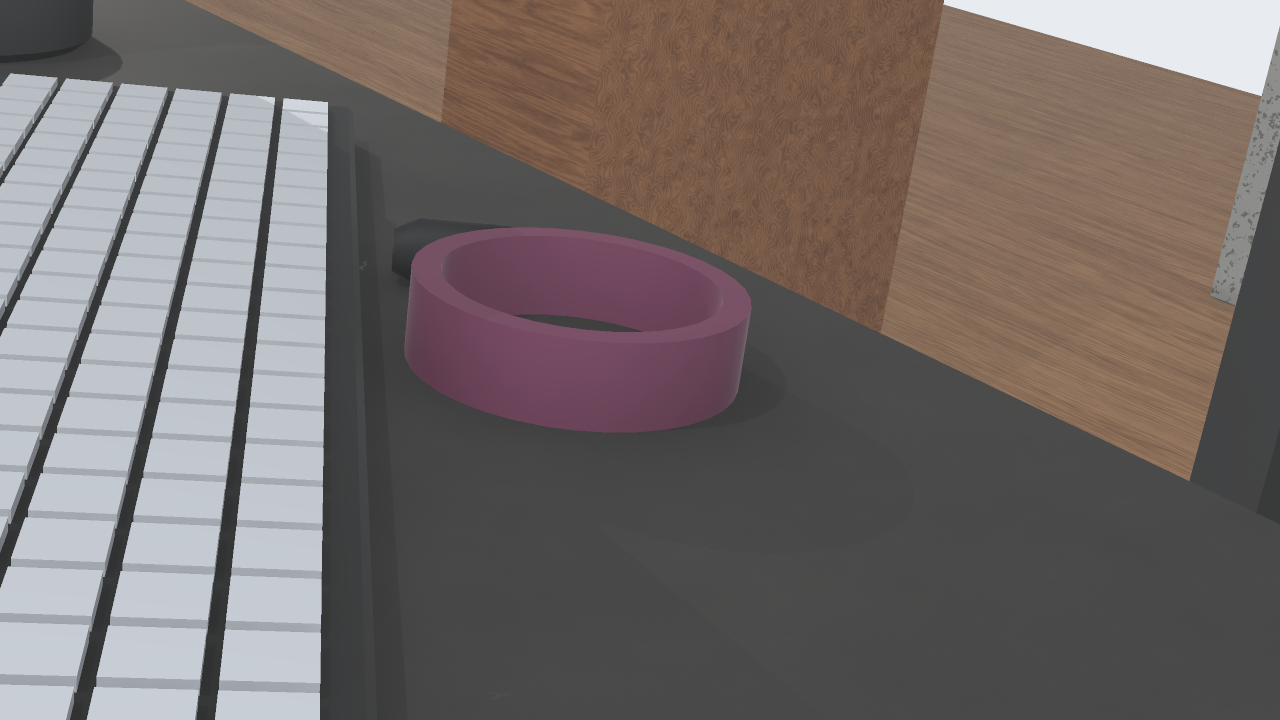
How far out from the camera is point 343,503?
357 millimetres

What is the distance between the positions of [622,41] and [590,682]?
56.15 inches

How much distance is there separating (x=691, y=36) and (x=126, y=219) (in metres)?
1.30

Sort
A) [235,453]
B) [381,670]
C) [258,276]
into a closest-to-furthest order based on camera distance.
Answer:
[381,670] → [235,453] → [258,276]

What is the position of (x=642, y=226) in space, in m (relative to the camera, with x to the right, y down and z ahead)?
(0.001, -0.046, 0.616)

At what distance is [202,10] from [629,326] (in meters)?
0.43

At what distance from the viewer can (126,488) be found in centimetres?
35.1

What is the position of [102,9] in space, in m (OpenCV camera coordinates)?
(-0.251, -0.164, 0.831)

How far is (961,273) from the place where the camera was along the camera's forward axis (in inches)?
118.08

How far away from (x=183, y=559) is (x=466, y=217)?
29.1cm

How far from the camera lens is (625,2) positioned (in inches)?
66.78

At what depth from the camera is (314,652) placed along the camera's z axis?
298mm

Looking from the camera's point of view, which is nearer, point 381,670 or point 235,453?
point 381,670

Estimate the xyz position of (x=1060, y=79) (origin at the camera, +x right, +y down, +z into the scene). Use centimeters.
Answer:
(114.3, -76.3, 484.3)

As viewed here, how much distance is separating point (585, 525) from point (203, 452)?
85mm

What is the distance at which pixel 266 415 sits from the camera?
0.39m

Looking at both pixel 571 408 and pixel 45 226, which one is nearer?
pixel 571 408

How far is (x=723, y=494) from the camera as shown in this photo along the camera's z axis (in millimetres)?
418

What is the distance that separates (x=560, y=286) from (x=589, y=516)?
0.13m

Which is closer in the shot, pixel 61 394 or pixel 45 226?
pixel 61 394

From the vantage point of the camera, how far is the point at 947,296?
2868 millimetres

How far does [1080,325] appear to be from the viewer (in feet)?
9.24

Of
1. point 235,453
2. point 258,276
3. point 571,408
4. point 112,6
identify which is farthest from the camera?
point 112,6
